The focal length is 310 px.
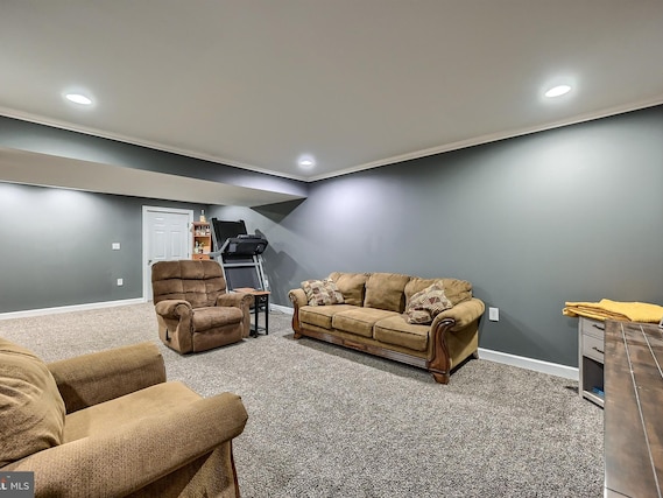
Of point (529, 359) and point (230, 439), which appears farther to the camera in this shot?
point (529, 359)

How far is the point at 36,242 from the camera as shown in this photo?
16.3 ft

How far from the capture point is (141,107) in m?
2.50

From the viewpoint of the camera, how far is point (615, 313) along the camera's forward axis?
2199 millimetres

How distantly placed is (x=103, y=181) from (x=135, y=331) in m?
2.08

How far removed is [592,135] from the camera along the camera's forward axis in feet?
8.89

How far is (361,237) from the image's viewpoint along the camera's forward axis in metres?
4.40

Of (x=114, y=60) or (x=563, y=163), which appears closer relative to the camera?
(x=114, y=60)

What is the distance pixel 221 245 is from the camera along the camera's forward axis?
16.9 ft

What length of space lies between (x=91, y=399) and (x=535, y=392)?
9.97 ft

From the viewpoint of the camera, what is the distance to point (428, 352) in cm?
277

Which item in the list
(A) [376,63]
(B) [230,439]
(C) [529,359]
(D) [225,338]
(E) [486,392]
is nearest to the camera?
(B) [230,439]

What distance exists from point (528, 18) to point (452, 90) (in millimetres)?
716

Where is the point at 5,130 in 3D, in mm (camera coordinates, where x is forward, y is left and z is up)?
(2509, 2729, 993)

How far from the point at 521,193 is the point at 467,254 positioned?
805 mm

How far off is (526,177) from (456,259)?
1.06 m

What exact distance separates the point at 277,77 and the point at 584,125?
8.79 ft

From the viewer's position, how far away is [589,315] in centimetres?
235

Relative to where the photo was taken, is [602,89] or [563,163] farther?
[563,163]

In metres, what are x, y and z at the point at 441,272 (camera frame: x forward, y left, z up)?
(3.64, -1.29, -0.28)

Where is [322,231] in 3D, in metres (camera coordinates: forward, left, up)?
(4.94, 0.16, 0.28)

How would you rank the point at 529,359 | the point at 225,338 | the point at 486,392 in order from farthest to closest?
the point at 225,338 → the point at 529,359 → the point at 486,392

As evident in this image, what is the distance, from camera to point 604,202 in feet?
8.74
